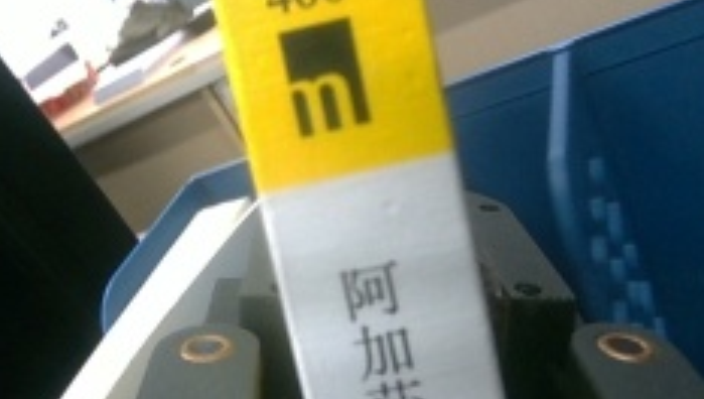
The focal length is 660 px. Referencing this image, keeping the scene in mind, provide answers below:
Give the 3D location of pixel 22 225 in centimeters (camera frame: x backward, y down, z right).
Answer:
(-146.9, 5.9, -75.9)

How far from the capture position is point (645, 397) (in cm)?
6.5

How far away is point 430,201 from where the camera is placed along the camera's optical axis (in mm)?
62

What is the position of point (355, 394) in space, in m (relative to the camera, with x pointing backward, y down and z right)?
(-0.064, 0.019, 0.000)

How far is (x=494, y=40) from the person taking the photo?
1405 mm

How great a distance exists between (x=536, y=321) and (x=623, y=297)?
0.456 feet

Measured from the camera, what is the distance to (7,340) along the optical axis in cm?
152.6

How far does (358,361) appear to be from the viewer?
0.063 meters

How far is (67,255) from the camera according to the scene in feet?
4.963

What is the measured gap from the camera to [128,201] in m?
1.891

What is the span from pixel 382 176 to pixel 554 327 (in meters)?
0.032

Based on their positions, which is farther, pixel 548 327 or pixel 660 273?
pixel 660 273

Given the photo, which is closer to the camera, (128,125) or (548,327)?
(548,327)

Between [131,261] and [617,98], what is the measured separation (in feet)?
0.602

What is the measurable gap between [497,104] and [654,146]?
54 millimetres

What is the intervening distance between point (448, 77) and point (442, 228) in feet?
4.745

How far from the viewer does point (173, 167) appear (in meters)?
1.795

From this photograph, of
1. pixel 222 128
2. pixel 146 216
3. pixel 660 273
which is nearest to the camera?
pixel 660 273

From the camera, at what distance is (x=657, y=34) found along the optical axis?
20.3cm

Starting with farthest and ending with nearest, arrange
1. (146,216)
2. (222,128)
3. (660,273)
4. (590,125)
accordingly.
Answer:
(146,216), (222,128), (660,273), (590,125)

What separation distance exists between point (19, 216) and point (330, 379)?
158.8cm

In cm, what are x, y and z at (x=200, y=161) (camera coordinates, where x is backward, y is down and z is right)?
(-177.0, -10.3, -41.3)

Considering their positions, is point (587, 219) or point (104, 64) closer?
point (587, 219)
